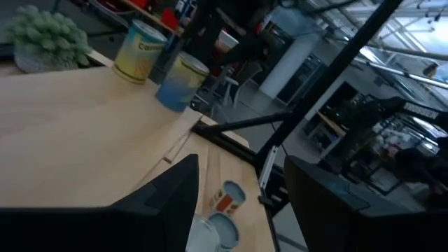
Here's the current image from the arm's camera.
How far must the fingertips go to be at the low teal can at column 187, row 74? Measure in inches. ~13.1 in
